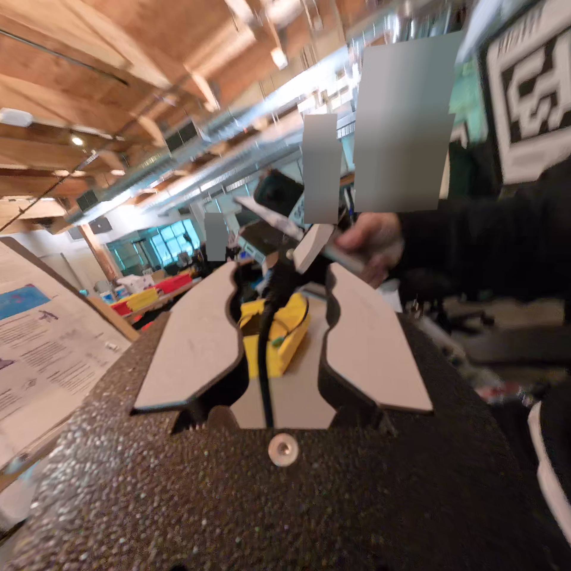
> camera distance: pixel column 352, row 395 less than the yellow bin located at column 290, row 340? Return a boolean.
True
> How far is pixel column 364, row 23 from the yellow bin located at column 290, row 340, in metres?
3.9 m
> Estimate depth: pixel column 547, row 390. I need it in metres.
0.3 m
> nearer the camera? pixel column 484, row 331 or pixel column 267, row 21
Pixel column 484, row 331
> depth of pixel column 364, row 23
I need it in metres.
2.7 m
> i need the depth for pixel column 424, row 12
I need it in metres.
2.5 m
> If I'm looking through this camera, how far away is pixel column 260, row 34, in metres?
2.8 m
